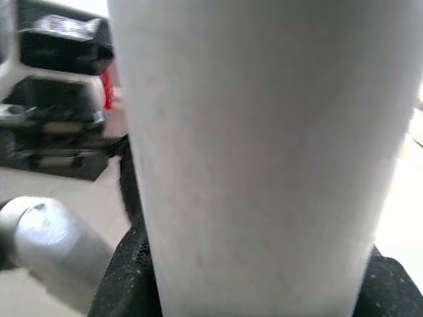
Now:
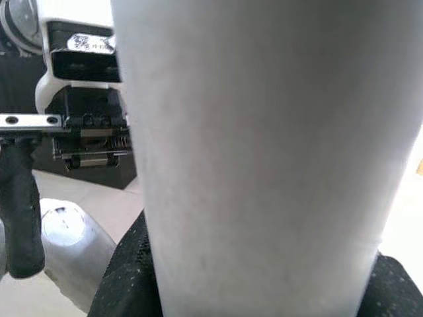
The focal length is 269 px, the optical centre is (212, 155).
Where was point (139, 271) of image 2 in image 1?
on the gripper
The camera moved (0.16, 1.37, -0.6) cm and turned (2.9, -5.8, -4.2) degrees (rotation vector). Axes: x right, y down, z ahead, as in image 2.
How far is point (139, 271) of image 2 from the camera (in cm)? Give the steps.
In image 1: it moves with the camera, so can't triangulate
Estimated depth ~ 6.3 cm
